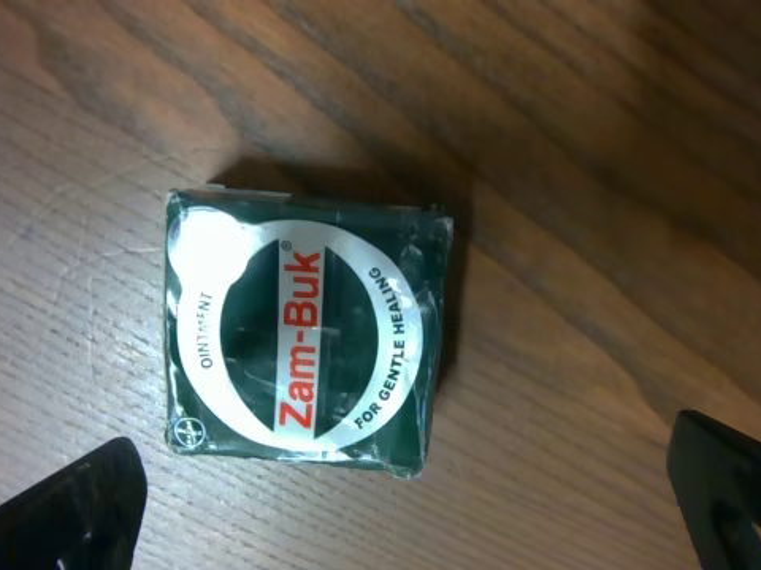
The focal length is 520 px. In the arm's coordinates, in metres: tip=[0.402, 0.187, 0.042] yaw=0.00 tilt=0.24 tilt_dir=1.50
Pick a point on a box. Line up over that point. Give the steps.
Box: at (311, 352)
Spot straight below the gripper: (389, 410)
Offset right in the picture ≈ -0.017 m
Offset up in the picture ≈ 0.015 m
Picture right, in the arm's axes = (cos(yaw), sin(yaw)) = (cos(0.00), sin(0.00)) = (1.000, 0.000)
Picture up, in the arm's axes = (-sin(yaw), cos(yaw)) = (0.000, 1.000)
Move = offset right × picture right + offset up × picture up = -0.017 × (1.000, 0.000) + 0.015 × (0.000, 1.000) = (-0.017, 0.015) m
New position = tip + move = (0.402, 0.187) + (-0.017, 0.015) = (0.385, 0.202) m
Distance to move = √((-0.017)² + 0.015²) = 0.023 m
Lined up before the move (within 0.02 m)? 0.023 ≥ 0.02, so no
